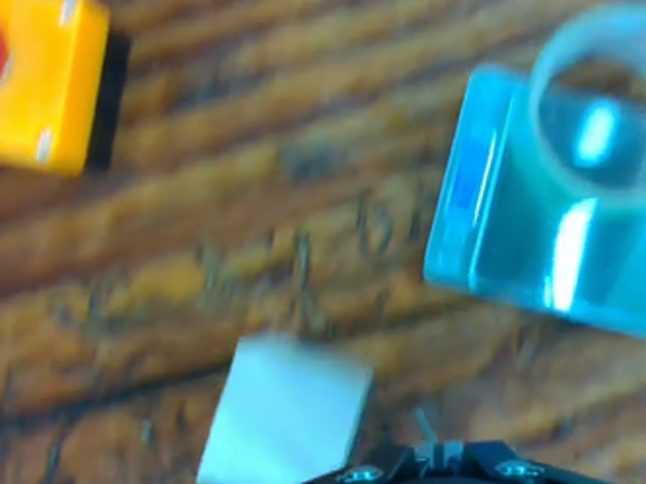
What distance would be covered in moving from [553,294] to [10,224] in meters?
0.277

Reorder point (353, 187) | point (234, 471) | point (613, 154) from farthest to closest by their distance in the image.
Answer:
1. point (353, 187)
2. point (613, 154)
3. point (234, 471)

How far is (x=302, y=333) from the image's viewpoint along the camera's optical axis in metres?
0.453

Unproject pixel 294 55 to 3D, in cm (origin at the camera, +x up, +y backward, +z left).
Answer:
(9.6, -45.7, 1.4)

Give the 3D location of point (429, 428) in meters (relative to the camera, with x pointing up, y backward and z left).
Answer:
(-0.095, -0.443, -0.053)

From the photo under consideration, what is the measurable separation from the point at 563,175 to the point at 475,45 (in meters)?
0.111

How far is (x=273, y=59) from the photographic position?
1.505 feet

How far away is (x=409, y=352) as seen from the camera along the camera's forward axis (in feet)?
1.461

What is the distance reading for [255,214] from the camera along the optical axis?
1.501 ft

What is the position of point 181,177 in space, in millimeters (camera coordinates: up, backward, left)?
(33, -463, 71)

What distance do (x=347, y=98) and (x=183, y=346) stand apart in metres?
0.151

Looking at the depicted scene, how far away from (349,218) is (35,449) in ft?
0.638

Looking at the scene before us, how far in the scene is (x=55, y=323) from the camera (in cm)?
46.9

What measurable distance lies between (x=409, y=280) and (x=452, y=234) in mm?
34

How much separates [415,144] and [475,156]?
0.033 meters

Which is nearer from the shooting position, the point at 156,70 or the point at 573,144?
the point at 573,144

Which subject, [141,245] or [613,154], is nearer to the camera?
[613,154]

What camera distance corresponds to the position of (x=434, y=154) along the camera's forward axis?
0.447 m

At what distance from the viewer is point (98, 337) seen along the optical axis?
466mm

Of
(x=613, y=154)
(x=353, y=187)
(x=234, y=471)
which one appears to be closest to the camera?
(x=234, y=471)

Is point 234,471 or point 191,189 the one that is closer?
point 234,471

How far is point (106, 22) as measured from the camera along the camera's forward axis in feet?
1.410

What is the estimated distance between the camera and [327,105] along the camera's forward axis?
1.491ft
